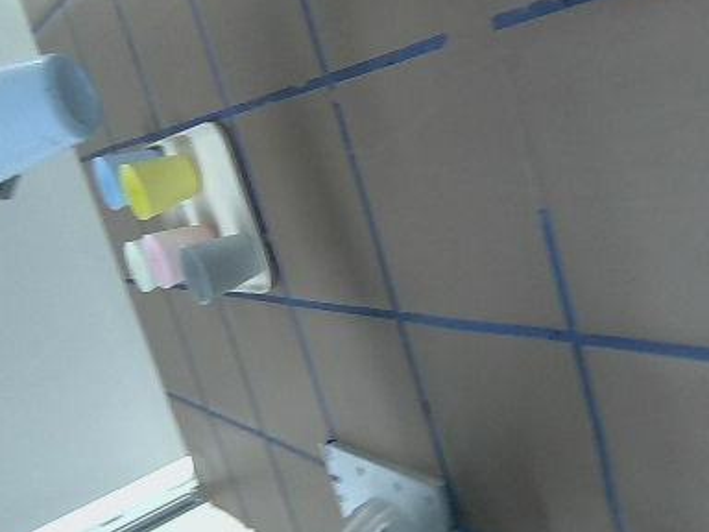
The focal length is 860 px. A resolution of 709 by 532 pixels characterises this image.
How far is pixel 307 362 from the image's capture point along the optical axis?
3.543 ft

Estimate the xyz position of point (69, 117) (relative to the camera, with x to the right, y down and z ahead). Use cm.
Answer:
(-21.0, -10.9, 63.9)

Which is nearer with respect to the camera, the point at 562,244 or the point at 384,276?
the point at 562,244

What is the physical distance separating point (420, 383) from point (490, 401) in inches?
4.21

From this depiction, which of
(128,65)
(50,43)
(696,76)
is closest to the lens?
(696,76)

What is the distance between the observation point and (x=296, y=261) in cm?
100.7

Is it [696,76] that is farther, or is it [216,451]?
[216,451]

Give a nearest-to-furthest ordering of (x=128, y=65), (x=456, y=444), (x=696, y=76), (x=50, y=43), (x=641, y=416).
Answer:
(x=696, y=76) < (x=641, y=416) < (x=456, y=444) < (x=128, y=65) < (x=50, y=43)

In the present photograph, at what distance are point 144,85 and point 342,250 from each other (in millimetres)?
489

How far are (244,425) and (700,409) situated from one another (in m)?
0.921

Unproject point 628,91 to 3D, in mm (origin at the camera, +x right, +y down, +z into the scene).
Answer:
(170, -108, 530)

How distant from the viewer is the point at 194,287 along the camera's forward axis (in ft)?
3.499

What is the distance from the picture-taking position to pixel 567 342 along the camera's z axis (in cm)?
65.6

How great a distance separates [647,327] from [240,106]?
0.567m

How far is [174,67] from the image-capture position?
1110 mm

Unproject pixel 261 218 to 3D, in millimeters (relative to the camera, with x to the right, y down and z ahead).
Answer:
(-113, -57, 1045)

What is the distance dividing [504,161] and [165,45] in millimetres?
618

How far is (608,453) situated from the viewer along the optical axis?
2.164ft

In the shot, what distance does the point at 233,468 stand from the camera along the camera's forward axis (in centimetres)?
150.1

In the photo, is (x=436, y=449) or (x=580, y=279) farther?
(x=436, y=449)

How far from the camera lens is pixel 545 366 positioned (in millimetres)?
690

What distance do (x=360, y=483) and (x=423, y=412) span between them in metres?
0.213

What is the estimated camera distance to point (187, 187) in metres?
1.145
